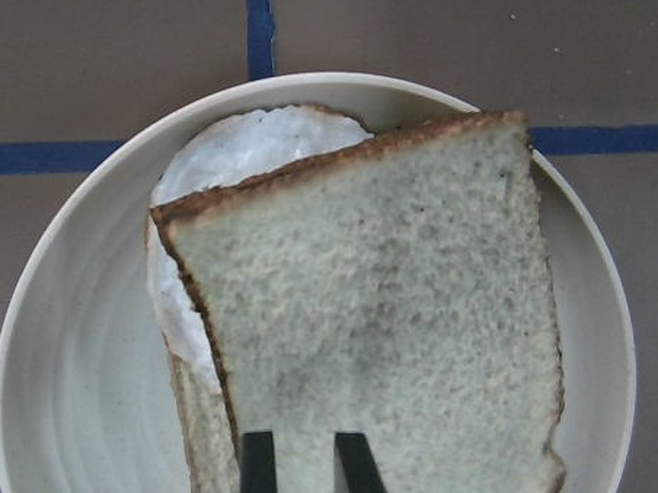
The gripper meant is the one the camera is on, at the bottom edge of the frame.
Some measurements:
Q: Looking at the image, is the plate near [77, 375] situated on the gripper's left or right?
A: left
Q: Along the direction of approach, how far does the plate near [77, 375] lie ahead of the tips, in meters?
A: 0.052 meters
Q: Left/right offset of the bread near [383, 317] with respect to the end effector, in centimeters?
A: 2.3 centimeters right
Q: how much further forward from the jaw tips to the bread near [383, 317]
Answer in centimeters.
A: 2.7 centimeters
